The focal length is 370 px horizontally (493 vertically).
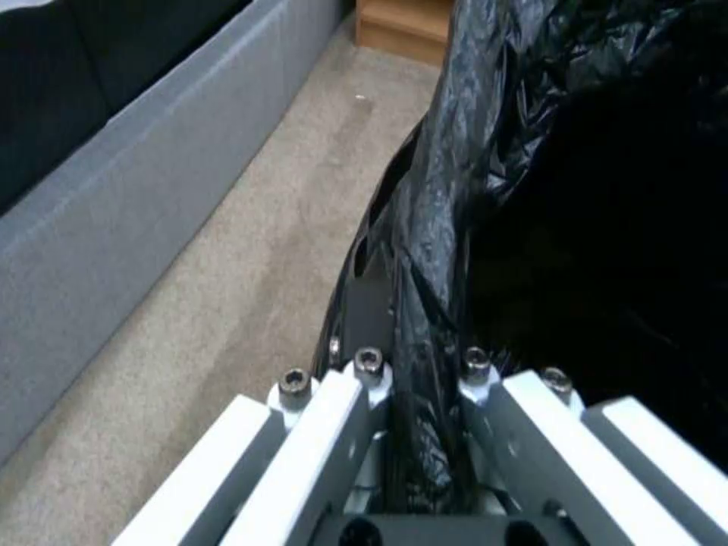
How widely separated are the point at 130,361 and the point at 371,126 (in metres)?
0.57

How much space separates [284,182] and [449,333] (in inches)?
25.14

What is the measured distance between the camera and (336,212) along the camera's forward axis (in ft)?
2.19

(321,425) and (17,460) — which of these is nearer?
(321,425)

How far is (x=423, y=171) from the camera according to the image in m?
0.12

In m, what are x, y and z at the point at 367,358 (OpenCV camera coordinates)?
(0.001, 0.017, 0.100)

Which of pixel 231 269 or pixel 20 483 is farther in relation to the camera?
pixel 231 269

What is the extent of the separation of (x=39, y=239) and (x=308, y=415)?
44.7 cm

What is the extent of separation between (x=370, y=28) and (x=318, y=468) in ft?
3.43

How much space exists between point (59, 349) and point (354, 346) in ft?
1.60

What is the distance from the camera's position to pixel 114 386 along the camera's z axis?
478 mm

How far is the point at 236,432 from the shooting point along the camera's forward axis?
0.08 m

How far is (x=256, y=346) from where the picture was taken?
0.52 meters

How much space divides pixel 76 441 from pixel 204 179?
0.32m

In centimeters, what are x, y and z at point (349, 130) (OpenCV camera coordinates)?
(-3.3, -23.1, 80.0)

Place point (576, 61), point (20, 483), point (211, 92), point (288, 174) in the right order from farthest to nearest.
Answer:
point (288, 174) > point (211, 92) > point (20, 483) > point (576, 61)

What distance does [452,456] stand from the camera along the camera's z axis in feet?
0.30

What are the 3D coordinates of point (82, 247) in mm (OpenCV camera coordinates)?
(-330, -22, 428)

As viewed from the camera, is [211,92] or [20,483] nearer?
[20,483]

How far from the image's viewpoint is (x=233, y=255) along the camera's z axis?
0.60 m

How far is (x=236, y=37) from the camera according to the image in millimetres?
609

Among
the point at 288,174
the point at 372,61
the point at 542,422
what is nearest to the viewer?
the point at 542,422

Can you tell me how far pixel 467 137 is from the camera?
116mm
